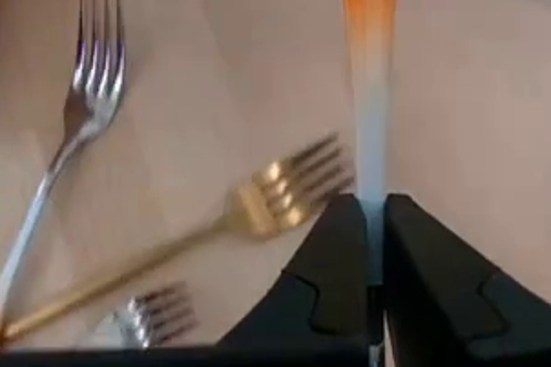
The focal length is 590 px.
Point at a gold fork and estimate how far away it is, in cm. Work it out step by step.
Location: (276, 199)
Endpoints: (3, 334), (346, 163)
Size in the image = √((346 - 3)² + (334 - 163)²) = 383 px
Physical size ≈ 16.5 cm
Distance = focal length × physical size / size in the image = 590 × 16.5 / 383 = 25.4 cm
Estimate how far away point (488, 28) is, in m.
0.25
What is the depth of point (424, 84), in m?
0.25
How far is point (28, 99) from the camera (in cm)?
27.8
